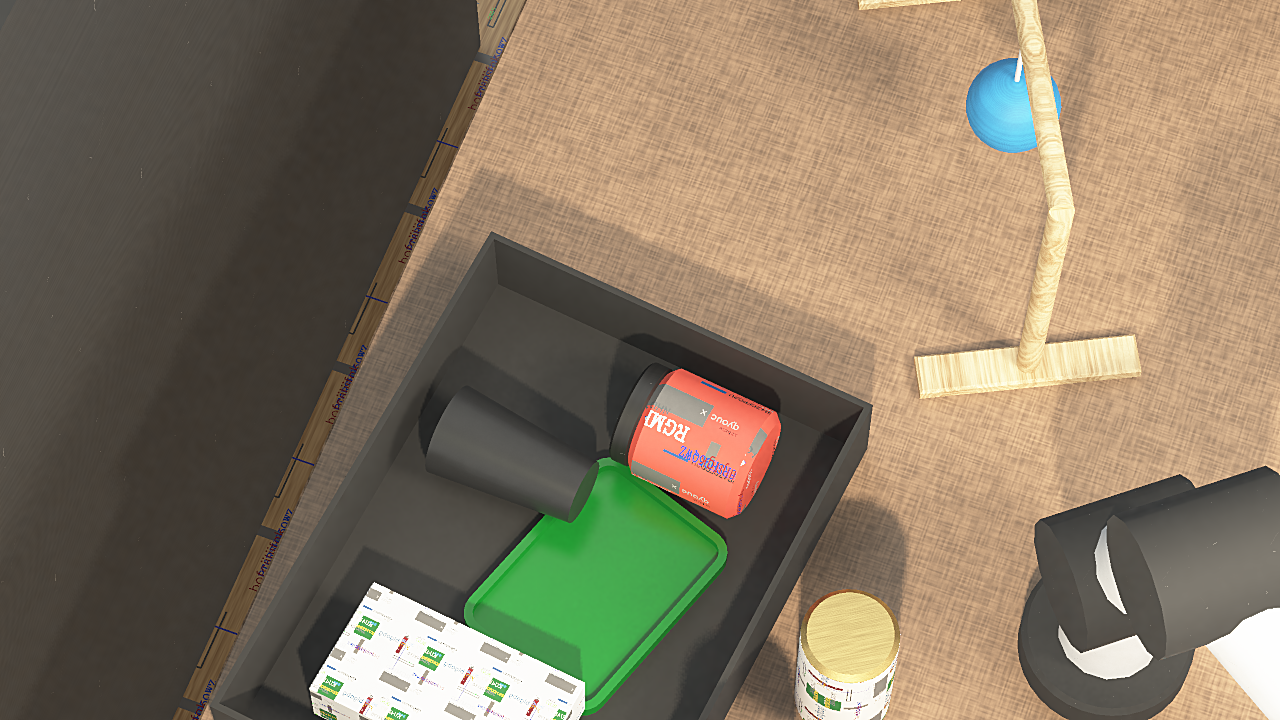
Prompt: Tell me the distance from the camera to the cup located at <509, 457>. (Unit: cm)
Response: About 246 cm from the camera.

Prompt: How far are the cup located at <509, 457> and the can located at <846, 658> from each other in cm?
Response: Roughly 29 cm in a straight line.

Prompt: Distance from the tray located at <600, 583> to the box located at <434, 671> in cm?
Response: Around 15 cm, point to point.

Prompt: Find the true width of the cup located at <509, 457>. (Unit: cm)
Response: Looks like 6 cm.

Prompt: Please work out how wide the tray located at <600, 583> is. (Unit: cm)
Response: I'd say 15 cm.

